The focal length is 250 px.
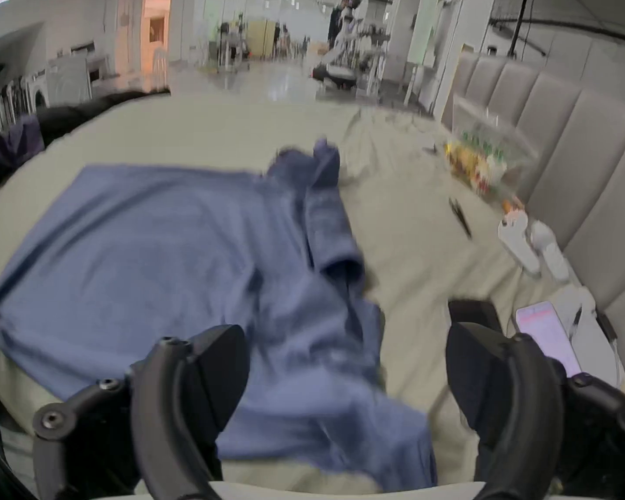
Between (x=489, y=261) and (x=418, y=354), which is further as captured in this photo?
(x=489, y=261)

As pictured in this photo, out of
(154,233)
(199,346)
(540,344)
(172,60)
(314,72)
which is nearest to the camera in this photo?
(199,346)

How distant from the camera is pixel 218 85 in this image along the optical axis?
132.99 inches

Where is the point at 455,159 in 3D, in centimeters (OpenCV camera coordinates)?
(33.5, -20.8, 48.8)

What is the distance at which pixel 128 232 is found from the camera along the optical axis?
0.323 meters

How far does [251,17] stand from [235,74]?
2.459m

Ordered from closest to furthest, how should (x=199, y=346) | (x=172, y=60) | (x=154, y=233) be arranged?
(x=199, y=346)
(x=154, y=233)
(x=172, y=60)

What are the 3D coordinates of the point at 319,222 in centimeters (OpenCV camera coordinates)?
(1.1, -4.1, 36.6)

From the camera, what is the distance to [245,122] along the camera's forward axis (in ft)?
2.183

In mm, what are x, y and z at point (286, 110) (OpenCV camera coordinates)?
(-104, -478, 772)

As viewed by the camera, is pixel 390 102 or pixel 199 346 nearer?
pixel 199 346

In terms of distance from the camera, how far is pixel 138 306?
0.248 meters

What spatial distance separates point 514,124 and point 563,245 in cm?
35.3

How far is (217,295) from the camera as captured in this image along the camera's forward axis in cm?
27.6

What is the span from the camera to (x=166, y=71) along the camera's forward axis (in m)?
4.603

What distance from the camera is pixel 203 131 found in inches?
23.66

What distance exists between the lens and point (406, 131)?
2.393 feet

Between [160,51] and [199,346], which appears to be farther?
[160,51]

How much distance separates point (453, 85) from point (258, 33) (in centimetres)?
672.8

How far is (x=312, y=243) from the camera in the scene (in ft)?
1.099

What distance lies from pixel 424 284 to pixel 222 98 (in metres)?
1.042

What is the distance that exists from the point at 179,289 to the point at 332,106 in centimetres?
88.5

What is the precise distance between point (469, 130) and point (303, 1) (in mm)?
7148
